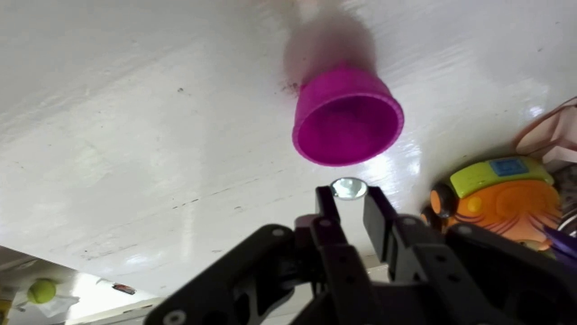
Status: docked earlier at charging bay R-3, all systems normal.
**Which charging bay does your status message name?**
The status message names charging bay R-3.

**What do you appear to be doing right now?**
I seem to be moving a small shiny clear piece, held at my fingertips, to or from a pink cup.

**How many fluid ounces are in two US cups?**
Two US cups hold 16 US fluid ounces.

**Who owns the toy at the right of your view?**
I can't tell from a photo.

**Identify whichever of the spot at pixel (543, 31) and the orange toy located at (509, 199) lies farther from the camera.**
orange toy located at (509, 199)

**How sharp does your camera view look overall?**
Somewhat soft and grainy.

